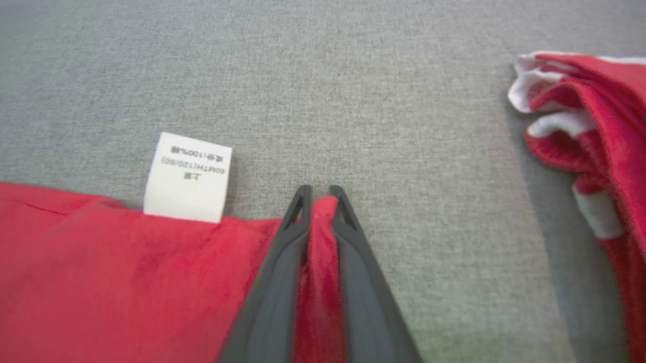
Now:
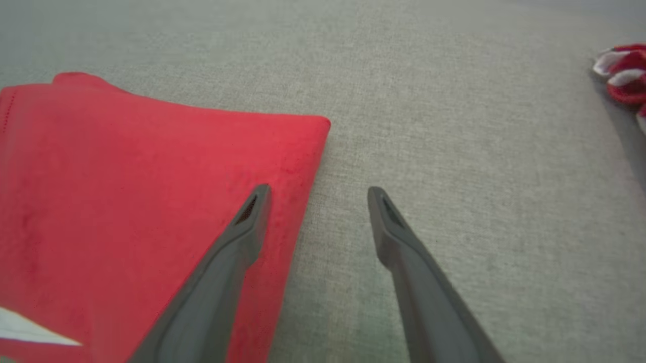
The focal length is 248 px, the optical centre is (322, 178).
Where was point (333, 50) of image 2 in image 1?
[98, 138]
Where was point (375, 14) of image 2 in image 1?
[177, 43]
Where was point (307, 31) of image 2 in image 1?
[68, 102]
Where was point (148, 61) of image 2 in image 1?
out of view
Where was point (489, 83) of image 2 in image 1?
[332, 166]
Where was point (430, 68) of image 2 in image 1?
[240, 152]
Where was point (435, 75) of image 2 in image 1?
[246, 167]
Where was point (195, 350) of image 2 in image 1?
on the gripper
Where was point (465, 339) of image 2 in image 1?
on the gripper
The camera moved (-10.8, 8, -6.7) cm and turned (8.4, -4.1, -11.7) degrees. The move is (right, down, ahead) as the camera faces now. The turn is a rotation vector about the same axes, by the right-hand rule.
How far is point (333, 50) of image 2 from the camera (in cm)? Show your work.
In image 1: (98, 138)
Lens distortion: too large to triangulate
Depth by eye ≈ 19.7 cm
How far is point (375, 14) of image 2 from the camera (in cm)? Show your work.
In image 1: (177, 43)
Lens distortion: small
With the camera's turn undone = (177, 43) rotated by (-8.4, 4.1, 11.7) degrees = (232, 69)
Disparity in x = 232 - 375 = -143 px
Pixels from centre = 232 - 322 = -90 px
Depth = (focal length * move right - pixels from centre * move ahead) / disparity = (248 * (-10.8) - (-90) * (-6.7)) / (-143) = (-2678.4 - 603) / (-143) = -3281.4 / (-143) = 22.9 cm
